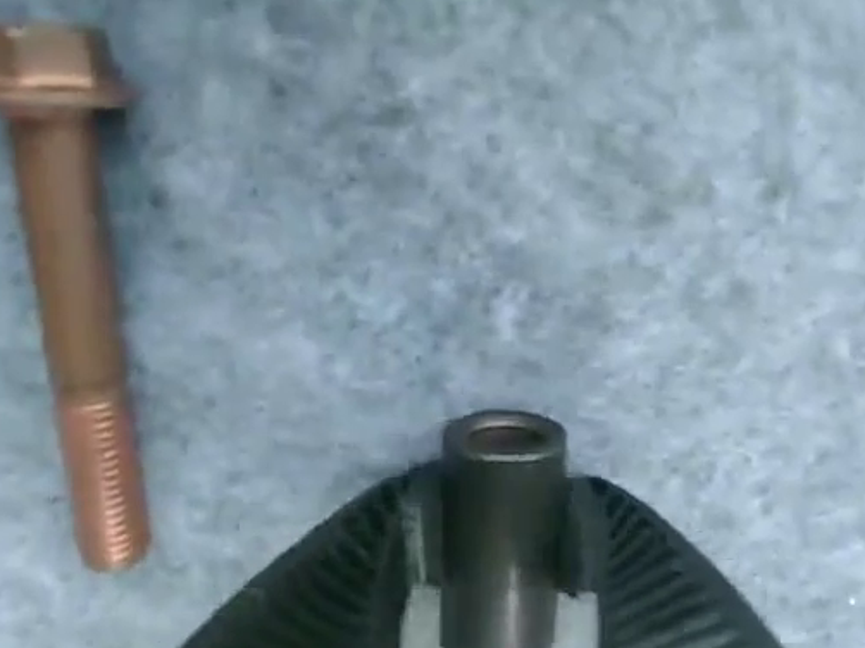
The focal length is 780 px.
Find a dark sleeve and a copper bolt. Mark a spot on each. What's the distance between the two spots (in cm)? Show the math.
Dark sleeve: pixel (504, 573), depth ~ 10.7 cm
Copper bolt: pixel (64, 271), depth ~ 10.1 cm
Difference across the image ~ 7.0 cm
Depth difference = 10.7 - 10.1 = 0.6 cm
Distance = sqrt(difference across the image**2 + depth difference**2) = sqrt(7.0**2 + 0.6**2) = 7.0 cm
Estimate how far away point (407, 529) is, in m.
0.11
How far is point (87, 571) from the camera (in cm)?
12.2
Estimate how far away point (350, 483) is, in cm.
12.0
